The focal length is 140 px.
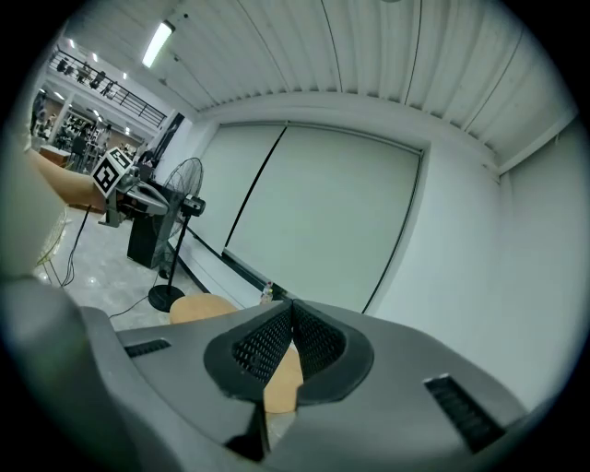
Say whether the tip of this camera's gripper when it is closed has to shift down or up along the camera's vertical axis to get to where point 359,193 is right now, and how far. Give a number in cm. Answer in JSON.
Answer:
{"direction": "up", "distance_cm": 44.9}

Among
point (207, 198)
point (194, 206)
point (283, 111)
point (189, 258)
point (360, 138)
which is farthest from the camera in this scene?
point (207, 198)

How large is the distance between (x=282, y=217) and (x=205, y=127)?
2.713 meters

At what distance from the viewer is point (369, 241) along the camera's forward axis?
118.4cm

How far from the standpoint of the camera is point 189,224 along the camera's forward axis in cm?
202.3

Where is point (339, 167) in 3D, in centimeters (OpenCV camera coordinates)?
(47.1, -70.1, 135.3)

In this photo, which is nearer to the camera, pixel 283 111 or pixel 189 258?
pixel 283 111

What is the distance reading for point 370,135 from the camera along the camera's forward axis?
1.257 m

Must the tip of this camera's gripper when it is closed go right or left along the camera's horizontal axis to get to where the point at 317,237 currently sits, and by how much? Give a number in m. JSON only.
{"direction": "right", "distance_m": 0.225}

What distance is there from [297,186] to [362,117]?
3.446 feet

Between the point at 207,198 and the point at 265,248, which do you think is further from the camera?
the point at 207,198

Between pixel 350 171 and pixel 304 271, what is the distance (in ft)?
3.703

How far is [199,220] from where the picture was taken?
76.27 inches

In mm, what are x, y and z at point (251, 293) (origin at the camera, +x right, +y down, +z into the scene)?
(-488, 669, 1439)

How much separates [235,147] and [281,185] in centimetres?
121.4

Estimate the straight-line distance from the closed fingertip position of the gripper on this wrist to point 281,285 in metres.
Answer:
1.383

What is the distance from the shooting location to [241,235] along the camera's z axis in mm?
1629

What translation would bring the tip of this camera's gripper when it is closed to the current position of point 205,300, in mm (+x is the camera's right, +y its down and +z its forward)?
(-681, 456, 789)

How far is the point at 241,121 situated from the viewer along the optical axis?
1.982m

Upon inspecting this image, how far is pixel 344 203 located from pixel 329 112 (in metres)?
1.088

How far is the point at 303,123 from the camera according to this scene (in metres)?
1.563

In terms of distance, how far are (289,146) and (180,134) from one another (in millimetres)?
3530

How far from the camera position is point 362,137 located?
130.5cm

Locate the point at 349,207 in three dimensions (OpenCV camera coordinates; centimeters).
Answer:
(52.6, -24.7, 127.4)

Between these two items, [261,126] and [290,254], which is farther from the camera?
[261,126]

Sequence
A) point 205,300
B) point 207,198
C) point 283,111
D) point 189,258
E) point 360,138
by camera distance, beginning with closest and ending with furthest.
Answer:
point 205,300, point 360,138, point 283,111, point 189,258, point 207,198

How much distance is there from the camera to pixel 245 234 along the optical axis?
5.292 feet
